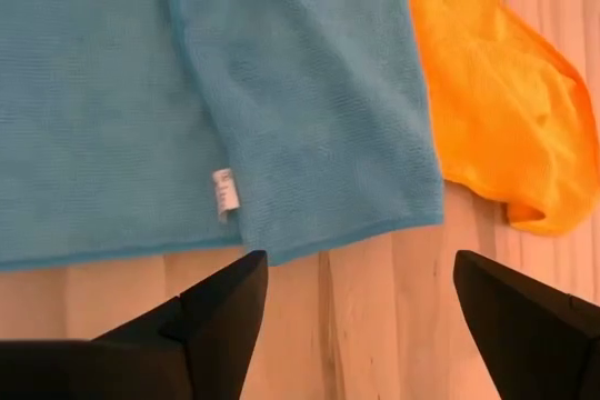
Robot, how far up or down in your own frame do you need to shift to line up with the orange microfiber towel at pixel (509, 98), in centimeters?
up: 3.5 centimetres

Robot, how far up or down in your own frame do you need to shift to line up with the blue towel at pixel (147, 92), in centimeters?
up: 4.3 centimetres

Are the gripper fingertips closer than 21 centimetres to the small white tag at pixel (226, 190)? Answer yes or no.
yes

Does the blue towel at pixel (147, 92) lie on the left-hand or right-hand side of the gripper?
left

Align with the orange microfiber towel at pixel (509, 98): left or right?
right

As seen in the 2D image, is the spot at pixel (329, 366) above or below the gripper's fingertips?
below

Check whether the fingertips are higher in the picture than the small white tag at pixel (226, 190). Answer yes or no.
no

